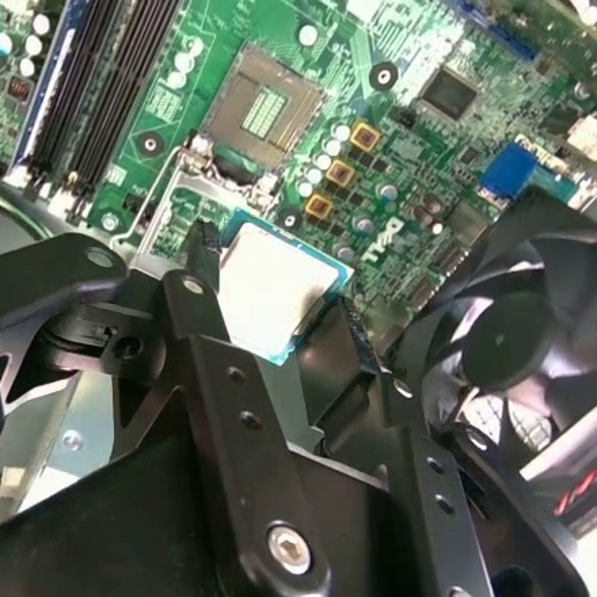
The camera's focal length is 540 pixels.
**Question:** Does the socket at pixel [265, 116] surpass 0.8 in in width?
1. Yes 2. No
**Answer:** 1

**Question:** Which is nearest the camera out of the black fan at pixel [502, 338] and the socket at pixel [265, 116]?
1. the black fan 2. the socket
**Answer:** 1

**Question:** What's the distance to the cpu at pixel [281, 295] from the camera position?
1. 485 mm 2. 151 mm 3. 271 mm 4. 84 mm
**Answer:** 2

